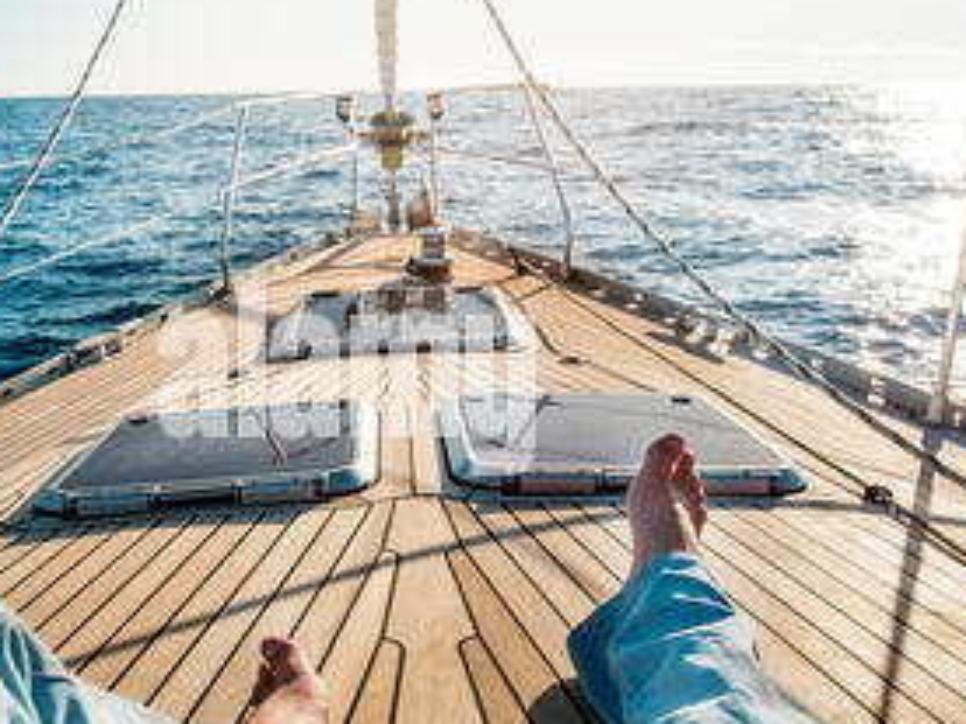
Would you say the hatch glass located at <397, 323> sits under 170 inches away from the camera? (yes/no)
Yes
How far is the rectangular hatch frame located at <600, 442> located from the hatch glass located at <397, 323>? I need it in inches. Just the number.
30.9
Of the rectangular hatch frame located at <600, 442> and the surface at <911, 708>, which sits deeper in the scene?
rectangular hatch frame located at <600, 442>
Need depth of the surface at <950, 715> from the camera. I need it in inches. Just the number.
36.0
